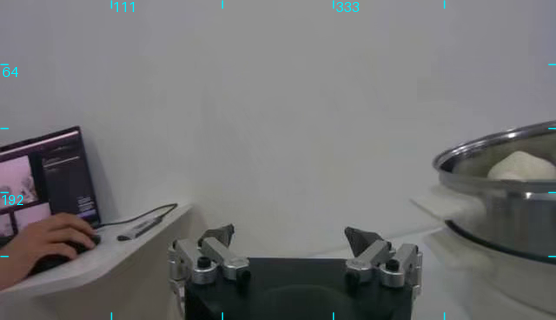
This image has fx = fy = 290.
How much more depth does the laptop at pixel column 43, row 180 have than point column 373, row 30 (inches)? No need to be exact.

4 inches

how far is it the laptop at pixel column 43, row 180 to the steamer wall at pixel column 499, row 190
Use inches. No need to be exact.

37 inches

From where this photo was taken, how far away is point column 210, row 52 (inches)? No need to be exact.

26 inches

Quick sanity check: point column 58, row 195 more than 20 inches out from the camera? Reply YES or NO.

YES

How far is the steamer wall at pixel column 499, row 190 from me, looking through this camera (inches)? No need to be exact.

10 inches

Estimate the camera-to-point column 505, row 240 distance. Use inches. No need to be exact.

11 inches

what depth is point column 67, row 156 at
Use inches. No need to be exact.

28 inches

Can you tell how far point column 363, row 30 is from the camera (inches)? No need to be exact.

25 inches

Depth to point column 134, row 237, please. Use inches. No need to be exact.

20 inches

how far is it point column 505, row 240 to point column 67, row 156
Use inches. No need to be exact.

35 inches

